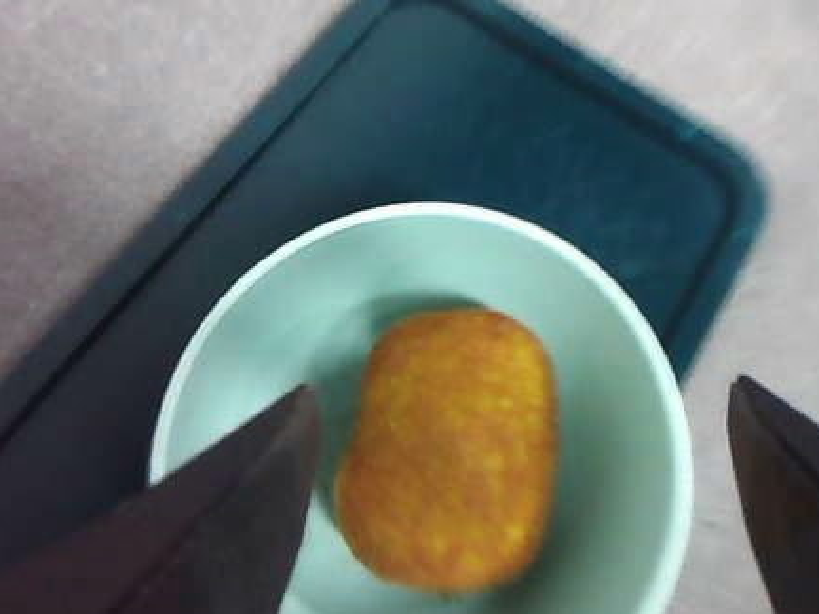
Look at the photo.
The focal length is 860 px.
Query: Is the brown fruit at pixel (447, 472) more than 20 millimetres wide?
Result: yes
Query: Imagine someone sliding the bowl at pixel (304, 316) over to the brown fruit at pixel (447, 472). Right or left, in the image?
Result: right
